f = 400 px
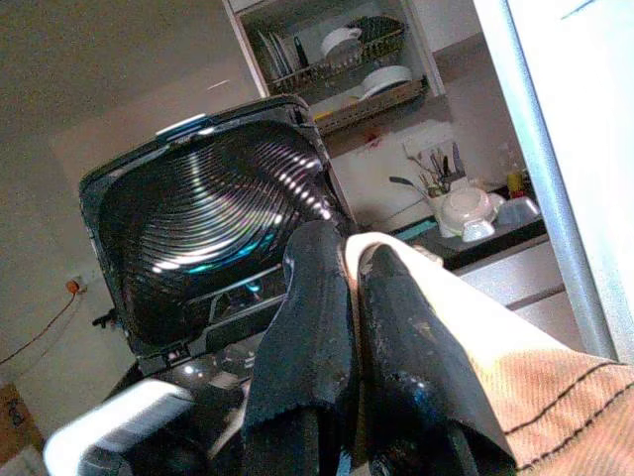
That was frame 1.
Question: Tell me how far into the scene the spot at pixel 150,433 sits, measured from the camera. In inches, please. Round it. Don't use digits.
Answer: six inches

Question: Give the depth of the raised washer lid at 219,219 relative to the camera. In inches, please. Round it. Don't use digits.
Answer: twenty-eight inches

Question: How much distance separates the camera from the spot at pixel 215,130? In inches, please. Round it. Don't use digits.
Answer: twenty-eight inches

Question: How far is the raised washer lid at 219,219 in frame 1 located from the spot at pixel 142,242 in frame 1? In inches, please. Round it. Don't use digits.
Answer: six inches

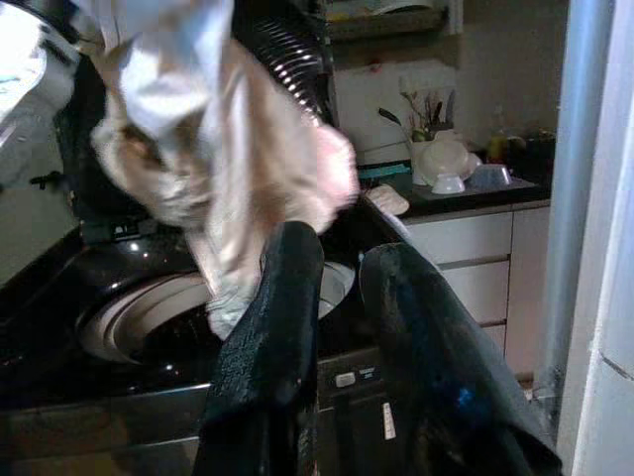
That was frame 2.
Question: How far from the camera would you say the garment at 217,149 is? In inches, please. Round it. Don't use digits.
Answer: fifteen inches

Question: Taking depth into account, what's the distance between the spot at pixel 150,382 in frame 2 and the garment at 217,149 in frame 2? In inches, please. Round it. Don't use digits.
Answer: ten inches

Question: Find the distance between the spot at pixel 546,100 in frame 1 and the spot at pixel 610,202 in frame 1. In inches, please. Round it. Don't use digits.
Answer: three inches

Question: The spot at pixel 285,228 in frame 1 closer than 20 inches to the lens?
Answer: no

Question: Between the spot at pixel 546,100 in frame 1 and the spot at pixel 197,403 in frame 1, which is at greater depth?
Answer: the spot at pixel 546,100 in frame 1

